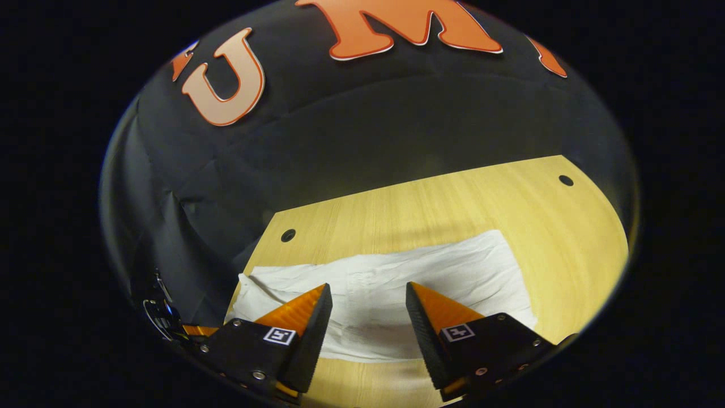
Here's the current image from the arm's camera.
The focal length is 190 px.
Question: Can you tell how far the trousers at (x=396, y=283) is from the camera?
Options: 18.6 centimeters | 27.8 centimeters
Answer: 27.8 centimeters

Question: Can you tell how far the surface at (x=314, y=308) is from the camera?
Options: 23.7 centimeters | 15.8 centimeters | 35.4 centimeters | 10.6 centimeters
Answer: 10.6 centimeters

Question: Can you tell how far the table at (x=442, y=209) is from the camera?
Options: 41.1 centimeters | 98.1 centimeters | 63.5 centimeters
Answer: 41.1 centimeters

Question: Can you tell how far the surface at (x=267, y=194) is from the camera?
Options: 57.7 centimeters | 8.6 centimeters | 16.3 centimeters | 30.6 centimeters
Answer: 57.7 centimeters

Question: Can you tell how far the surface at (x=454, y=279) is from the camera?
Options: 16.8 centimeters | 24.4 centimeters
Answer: 24.4 centimeters

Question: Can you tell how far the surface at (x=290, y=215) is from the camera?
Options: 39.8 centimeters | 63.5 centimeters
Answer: 63.5 centimeters

